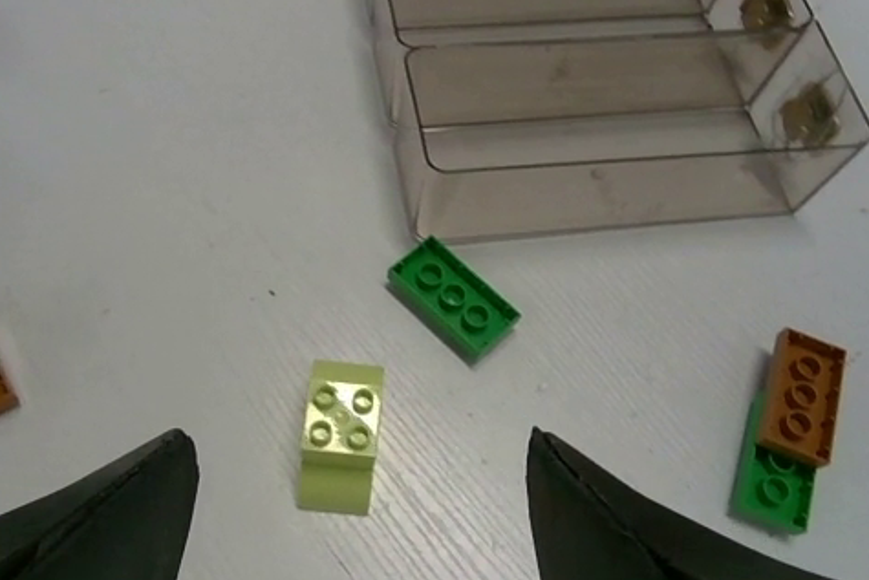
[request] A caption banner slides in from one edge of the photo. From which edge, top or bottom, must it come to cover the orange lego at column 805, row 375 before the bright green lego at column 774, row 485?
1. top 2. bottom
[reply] 1
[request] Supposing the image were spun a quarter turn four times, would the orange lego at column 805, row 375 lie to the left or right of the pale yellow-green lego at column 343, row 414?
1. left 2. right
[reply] 2
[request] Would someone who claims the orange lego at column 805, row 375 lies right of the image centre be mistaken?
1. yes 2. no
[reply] 2
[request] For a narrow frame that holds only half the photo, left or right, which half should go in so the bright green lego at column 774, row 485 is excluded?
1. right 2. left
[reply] 2
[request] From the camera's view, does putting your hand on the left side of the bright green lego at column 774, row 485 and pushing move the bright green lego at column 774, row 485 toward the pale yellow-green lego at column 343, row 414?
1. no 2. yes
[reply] 1
